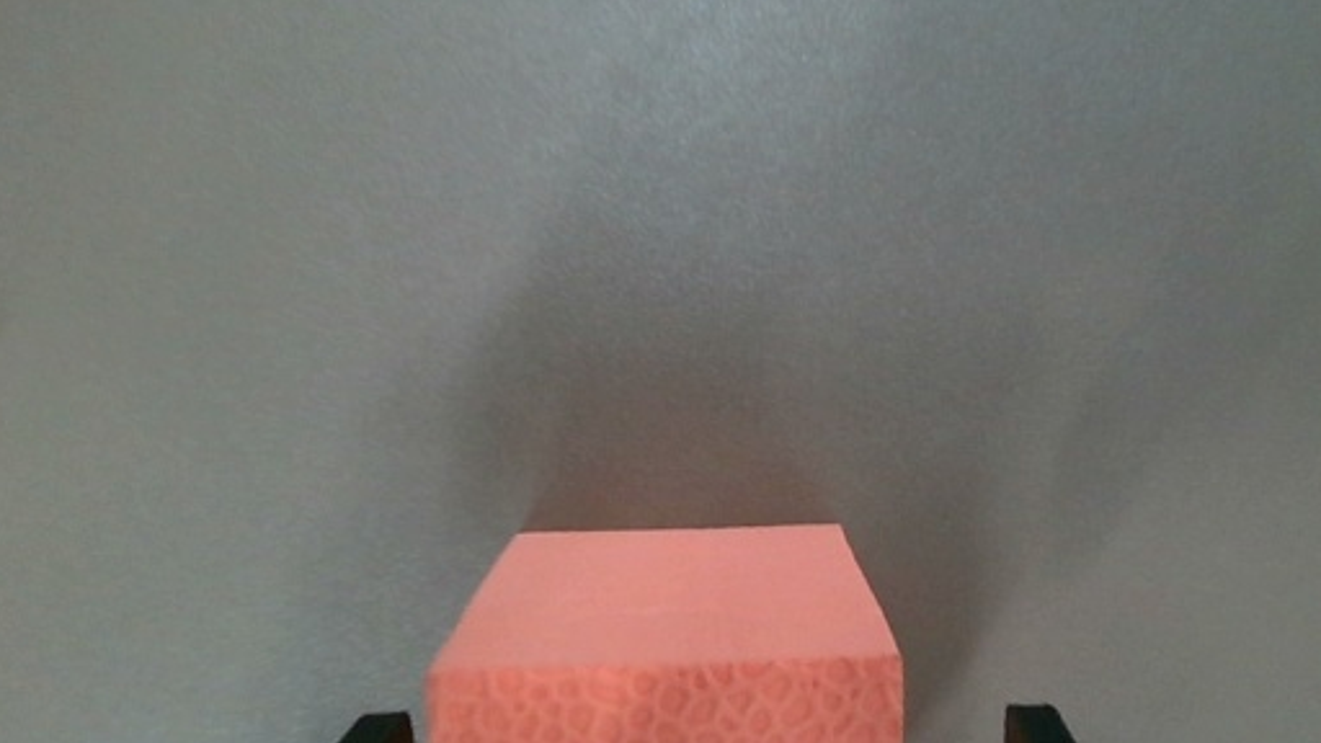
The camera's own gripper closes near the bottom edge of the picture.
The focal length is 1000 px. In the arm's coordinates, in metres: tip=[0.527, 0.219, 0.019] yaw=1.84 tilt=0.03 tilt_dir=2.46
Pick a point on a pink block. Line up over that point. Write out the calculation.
Pink block: pixel (664, 708)
Going straight down, the gripper lands at: (711, 726)
Gap right in the image ≈ -0.005 m
Gap up in the image ≈ 0.021 m
Image right, in the arm's axes = (cos(yaw), sin(yaw)) = (cos(1.84), sin(1.84)) = (-0.266, 0.964)
Image up, in the arm's axes = (-sin(yaw), cos(yaw)) = (-0.964, -0.266)
Move = gap right · image right + gap up · image up = -0.005 · (-0.266, 0.964) + 0.021 · (-0.964, -0.266) = (-0.019, -0.010) m
Target = tip + move = (0.527, 0.219) + (-0.019, -0.010) = (0.508, 0.209) m
Length of the move = √((-0.019)² + (-0.010)²) = 0.021 m
Lined up already (within 0.02 m)? 0.021 ≥ 0.02, so no
